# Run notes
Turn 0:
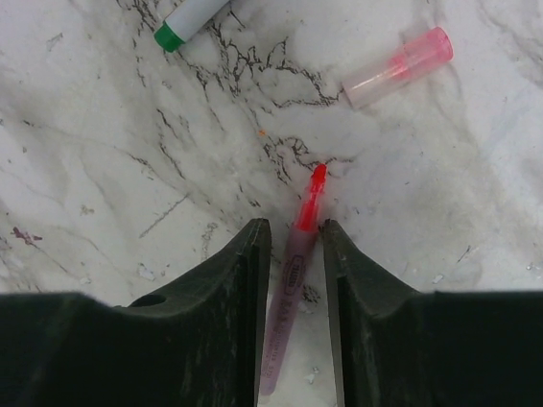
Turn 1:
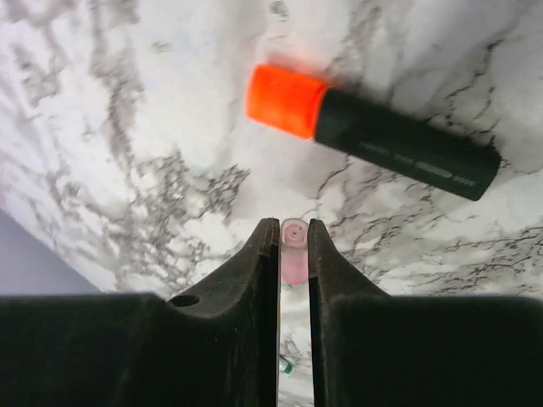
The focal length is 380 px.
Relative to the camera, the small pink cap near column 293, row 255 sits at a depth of 5.5 in.
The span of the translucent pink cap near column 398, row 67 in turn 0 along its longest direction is 1.6 in.
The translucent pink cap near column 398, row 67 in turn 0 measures 0.5 in across.
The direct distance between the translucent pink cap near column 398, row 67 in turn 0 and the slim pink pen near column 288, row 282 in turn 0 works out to 3.7 in.
